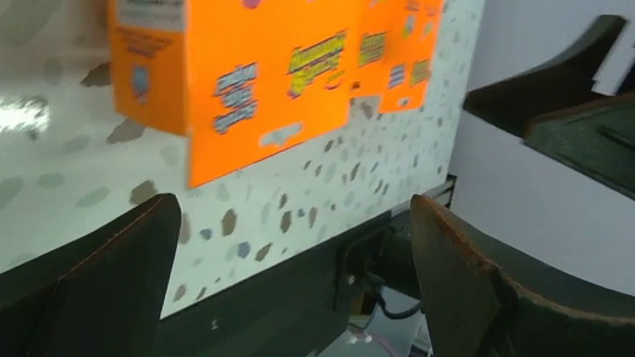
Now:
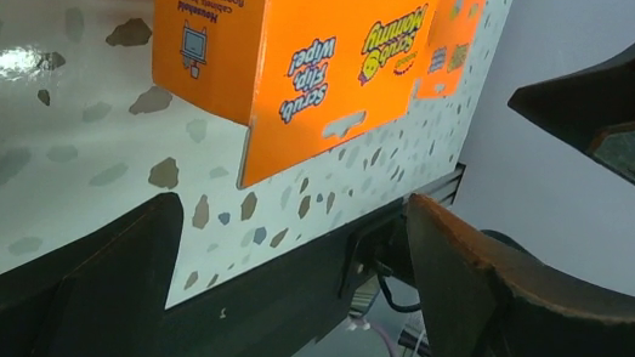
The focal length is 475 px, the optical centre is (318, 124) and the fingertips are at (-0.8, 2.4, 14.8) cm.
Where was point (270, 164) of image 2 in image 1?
[214, 168]
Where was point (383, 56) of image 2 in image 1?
[309, 75]
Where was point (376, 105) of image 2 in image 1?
[312, 116]
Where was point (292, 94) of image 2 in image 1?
[223, 110]
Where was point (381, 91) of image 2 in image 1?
[315, 104]
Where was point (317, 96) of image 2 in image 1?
[248, 111]
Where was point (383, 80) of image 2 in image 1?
[314, 95]
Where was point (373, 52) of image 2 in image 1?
[298, 72]
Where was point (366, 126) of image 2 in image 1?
[304, 136]
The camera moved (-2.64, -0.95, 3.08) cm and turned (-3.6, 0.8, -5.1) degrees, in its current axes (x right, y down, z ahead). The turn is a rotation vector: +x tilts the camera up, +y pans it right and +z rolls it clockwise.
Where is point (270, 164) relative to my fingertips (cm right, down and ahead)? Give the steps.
Same point in image 1: (214, 168)
Lens distortion: small
With the camera's turn undone = (214, 168) rotated by (3.6, -0.8, 5.1) degrees = (205, 128)
Disparity in x = 205 - 270 = -65 px
Pixels from centre = 205 - 318 = -113 px
Depth = (focal length * move right - pixels from centre * move ahead) / disparity = (475 * (-2.64) - (-113) * 3.08) / (-65) = (-1254 - (-348.04)) / (-65) = -905.96 / (-65) = 13.9 cm
Right of the camera = (x - centre x) * depth / focal length = (270 - 318) * 13.9 / 475 = -1.4 cm
Down from the camera = (y - centre y) * depth / focal length = (164 - 124) * 13.9 / 475 = 1.2 cm
Offset = (right, down, depth) - fingertips = (-1.4, 1.2, 13.9) - (-0.8, 2.4, 14.8) = (-0.6, -1.2, -0.9) cm
Would the fingertips close on that exact spot? maybe
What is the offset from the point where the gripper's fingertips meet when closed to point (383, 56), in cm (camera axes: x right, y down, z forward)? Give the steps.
Same point in image 1: (309, 75)
Lens distortion: small
With the camera's turn undone = (309, 75) rotated by (3.6, -0.8, 5.1) degrees = (308, 44)
Disparity in x = 308 - 383 = -75 px
Pixels from centre = 308 - 318 = -10 px
Depth = (focal length * move right - pixels from centre * move ahead) / disparity = (475 * (-2.64) - (-10) * 3.08) / (-75) = (-1254 - (-30.8)) / (-75) = -1223.2 / (-75) = 16.3 cm
Right of the camera = (x - centre x) * depth / focal length = (383 - 318) * 16.3 / 475 = 2.2 cm
Down from the camera = (y - centre y) * depth / focal length = (56 - 124) * 16.3 / 475 = -2.3 cm
Offset = (right, down, depth) - fingertips = (2.2, -2.3, 16.3) - (-0.8, 2.4, 14.8) = (3.0, -4.7, 1.5) cm
Would the fingertips close on that exact spot? no
